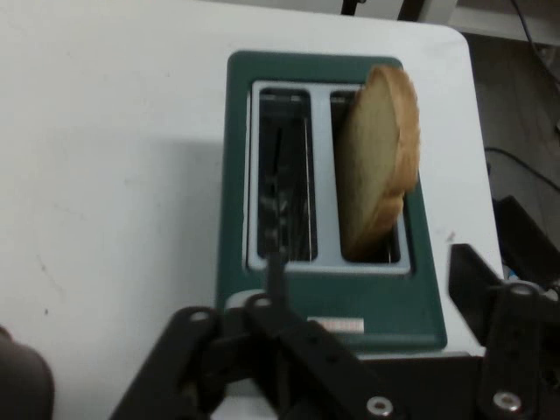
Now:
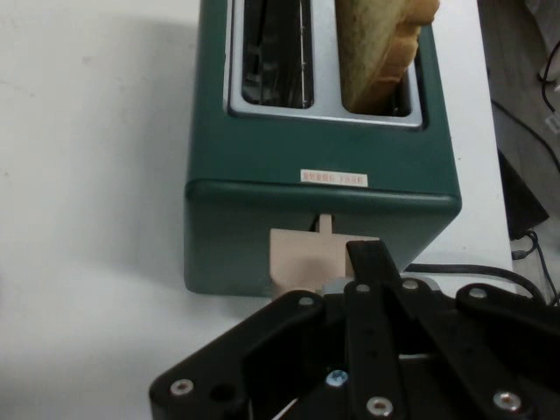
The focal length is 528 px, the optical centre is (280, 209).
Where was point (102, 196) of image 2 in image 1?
[143, 306]
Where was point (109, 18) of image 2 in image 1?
[147, 141]
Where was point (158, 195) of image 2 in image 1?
[191, 303]
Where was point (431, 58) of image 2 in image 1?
[418, 205]
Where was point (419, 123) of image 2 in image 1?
[408, 270]
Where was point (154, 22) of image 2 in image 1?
[185, 142]
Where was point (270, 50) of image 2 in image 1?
[285, 177]
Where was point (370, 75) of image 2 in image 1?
[366, 223]
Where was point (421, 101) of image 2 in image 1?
[409, 247]
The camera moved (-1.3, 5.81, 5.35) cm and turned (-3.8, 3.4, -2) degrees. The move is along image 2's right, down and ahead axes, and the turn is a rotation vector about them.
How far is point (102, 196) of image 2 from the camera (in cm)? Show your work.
In image 1: (143, 306)
Lens distortion: small
With the camera's turn undone = (143, 306) rotated by (3.8, -3.4, 2) degrees = (108, 266)
Disparity in y = 266 - 196 = 70 px
Pixels from centre = 266 - 209 = 57 px
Depth = (focal length × move down - pixels from centre × move ahead) / disparity = (528 × 5.81 - 57 × 5.35) / 70 = (3067.68 - 304.95) / 70 = 2762.73 / 70 = 39.5 cm
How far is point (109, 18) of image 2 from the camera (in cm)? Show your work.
In image 1: (147, 141)
Lens distortion: small
With the camera's turn undone = (147, 141) rotated by (3.8, -3.4, 2) degrees = (115, 98)
Disparity in y = 98 - 18 = 80 px
Pixels from centre = 98 - 209 = -111 px
Depth = (focal length × move down - pixels from centre × move ahead) / disparity = (528 × 5.81 - (-111) × 5.35) / 80 = (3067.68 - (-593.85)) / 80 = 3661.53 / 80 = 45.8 cm
